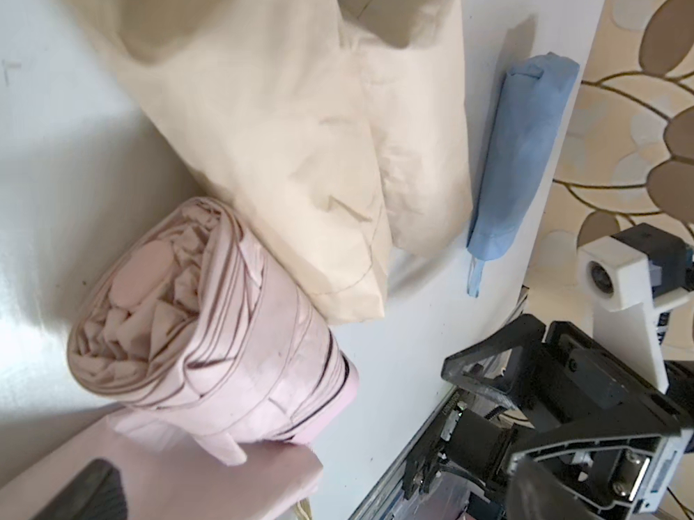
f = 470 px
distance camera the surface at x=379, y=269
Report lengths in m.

0.219 meters

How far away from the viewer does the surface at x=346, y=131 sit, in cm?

16.2 centimeters

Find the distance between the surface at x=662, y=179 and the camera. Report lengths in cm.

66.6 centimeters

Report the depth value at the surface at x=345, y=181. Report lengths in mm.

172 millimeters

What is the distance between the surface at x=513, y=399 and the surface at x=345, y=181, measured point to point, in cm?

26.1 centimeters

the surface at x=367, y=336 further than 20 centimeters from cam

Yes

